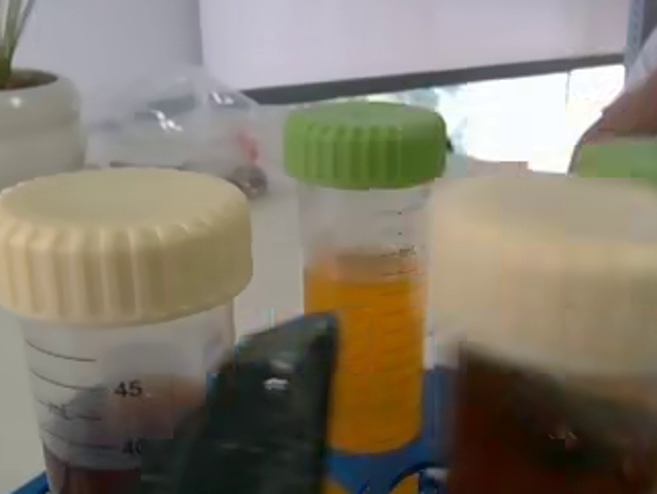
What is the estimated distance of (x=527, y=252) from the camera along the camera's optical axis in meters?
0.076

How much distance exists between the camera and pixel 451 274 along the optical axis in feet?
0.275

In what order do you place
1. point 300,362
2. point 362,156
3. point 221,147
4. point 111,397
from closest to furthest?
point 300,362 < point 111,397 < point 362,156 < point 221,147

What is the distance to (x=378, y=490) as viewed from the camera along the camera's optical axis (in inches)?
6.60

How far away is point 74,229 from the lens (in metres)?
0.106

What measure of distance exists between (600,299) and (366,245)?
0.321 ft

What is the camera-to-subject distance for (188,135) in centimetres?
55.7

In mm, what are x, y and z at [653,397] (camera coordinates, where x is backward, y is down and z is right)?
(-76, 15, 32)

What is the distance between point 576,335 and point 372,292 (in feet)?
0.325

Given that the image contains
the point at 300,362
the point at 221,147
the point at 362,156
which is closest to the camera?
the point at 300,362

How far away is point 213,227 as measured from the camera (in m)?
0.113

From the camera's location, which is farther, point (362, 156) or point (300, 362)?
point (362, 156)

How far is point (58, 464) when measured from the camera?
4.56 inches

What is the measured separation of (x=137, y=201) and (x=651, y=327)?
74 millimetres

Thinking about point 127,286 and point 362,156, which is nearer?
point 127,286

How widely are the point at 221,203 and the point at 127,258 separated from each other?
0.63 inches

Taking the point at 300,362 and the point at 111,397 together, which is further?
the point at 111,397

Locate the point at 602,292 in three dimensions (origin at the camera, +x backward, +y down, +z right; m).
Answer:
(-0.072, 0.004, 0.025)

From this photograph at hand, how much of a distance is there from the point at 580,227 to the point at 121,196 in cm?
6.8

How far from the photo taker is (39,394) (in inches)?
4.49

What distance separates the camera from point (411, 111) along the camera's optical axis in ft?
0.573

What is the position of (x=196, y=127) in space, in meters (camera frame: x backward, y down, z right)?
(-0.565, -0.081, -0.087)
